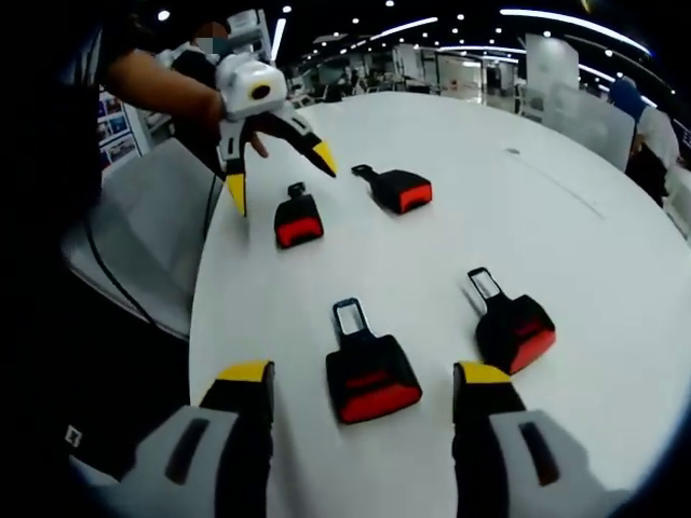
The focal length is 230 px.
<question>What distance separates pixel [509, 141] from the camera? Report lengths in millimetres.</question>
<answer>409 millimetres</answer>
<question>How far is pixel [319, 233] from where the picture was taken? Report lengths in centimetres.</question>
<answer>23.4 centimetres</answer>
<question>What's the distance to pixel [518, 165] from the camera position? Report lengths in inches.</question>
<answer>12.3 inches</answer>
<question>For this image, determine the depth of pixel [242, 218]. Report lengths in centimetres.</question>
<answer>31.2 centimetres</answer>
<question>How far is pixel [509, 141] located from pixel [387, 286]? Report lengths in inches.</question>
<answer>20.9 inches</answer>
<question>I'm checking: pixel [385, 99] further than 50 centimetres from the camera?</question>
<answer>yes</answer>
